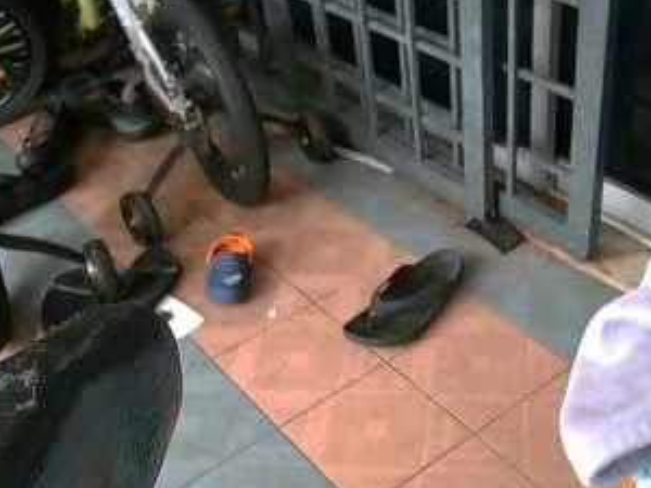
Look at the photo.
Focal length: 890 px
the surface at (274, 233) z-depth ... 1.5 meters
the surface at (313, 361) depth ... 1.2 meters
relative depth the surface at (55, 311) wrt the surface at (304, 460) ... 0.3 meters
